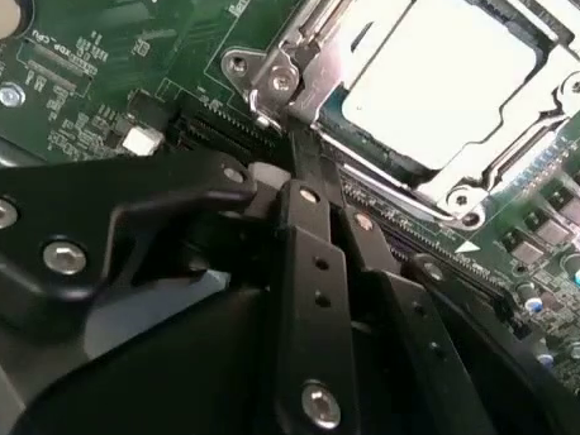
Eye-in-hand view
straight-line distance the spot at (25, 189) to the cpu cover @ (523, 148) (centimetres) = 13.9
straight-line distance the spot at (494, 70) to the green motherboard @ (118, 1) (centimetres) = 10.4
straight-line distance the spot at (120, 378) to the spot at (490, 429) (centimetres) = 5.2
